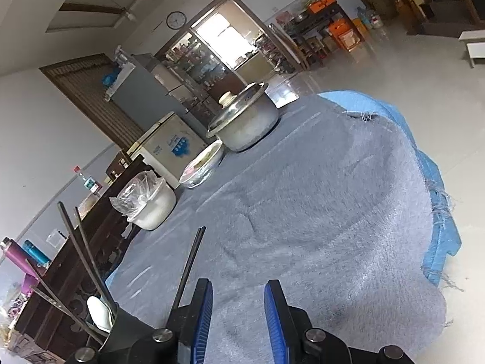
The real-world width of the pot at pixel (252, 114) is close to 11.8 cm.
